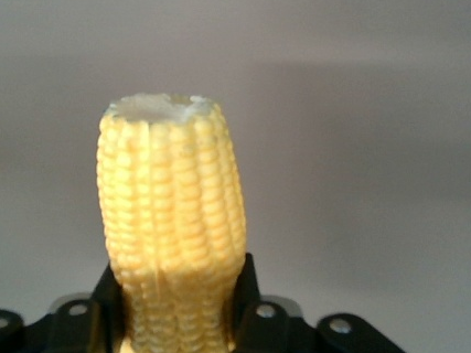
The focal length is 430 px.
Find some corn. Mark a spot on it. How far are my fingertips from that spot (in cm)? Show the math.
Where the fingertips would meet: pixel (185, 277), depth ~ 16.4 cm
Corn: pixel (170, 194), depth ~ 11.4 cm
Ahead = object depth - fingertip depth = 11.4 - 16.4 = -5.0 cm
Right of the fingertips ~ -0.1 cm
Down from the fingertips ~ -4.0 cm
Distance = sqrt(ahead**2 + right**2 + down**2) = sqrt((-5.0)**2 + (-0.1)**2 + (-4.0)**2) = 6.4 cm
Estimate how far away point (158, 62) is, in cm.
26.3
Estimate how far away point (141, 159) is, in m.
0.112
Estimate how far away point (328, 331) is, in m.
0.106
